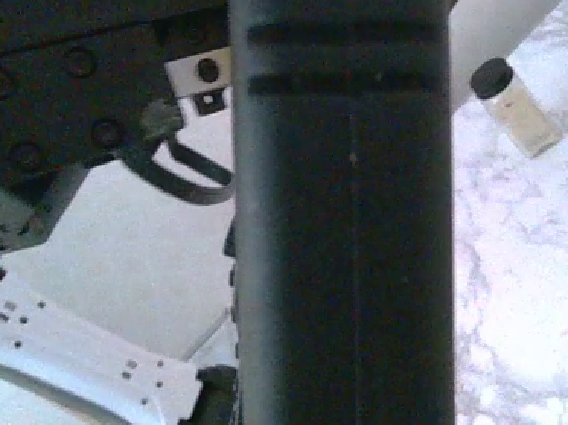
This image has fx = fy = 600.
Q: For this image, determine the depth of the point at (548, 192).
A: 22.2in
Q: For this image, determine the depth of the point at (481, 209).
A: 24.5in
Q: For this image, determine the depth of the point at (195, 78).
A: 5.7in
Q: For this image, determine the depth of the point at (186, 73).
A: 5.7in
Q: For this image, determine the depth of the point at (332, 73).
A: 2.0in
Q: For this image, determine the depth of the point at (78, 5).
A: 5.1in
